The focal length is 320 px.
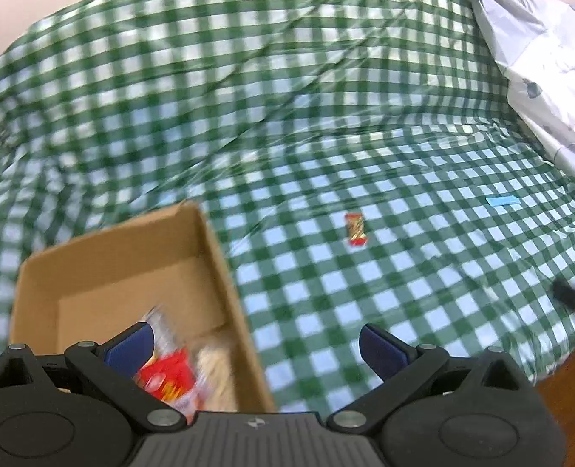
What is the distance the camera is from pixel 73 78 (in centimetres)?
46.4

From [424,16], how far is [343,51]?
27.4 centimetres

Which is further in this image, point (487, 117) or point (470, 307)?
point (487, 117)

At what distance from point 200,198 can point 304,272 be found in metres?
0.263

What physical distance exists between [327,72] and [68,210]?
0.604m

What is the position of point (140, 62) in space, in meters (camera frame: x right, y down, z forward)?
(-0.276, -0.338, 0.501)

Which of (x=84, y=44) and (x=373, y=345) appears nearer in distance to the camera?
(x=373, y=345)

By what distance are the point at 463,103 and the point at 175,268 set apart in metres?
0.846

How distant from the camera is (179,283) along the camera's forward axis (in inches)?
16.93

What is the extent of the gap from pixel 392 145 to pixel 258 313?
505 millimetres

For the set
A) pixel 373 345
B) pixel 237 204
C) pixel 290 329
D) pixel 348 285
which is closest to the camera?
pixel 373 345

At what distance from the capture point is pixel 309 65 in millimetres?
593

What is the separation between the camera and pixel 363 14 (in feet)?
1.864

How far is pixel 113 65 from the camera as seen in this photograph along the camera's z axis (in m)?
0.484

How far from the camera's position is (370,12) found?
0.570 metres

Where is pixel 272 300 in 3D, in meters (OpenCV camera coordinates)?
(-0.021, 0.095, 0.444)

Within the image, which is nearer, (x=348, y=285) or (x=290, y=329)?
(x=290, y=329)

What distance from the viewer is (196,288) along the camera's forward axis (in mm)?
425

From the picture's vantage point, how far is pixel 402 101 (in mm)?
689

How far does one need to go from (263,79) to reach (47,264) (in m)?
0.515

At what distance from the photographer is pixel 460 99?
73.1 cm

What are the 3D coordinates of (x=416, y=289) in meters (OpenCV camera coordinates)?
(0.195, 0.081, 0.442)

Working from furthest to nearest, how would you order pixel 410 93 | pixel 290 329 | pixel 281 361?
pixel 410 93 → pixel 290 329 → pixel 281 361
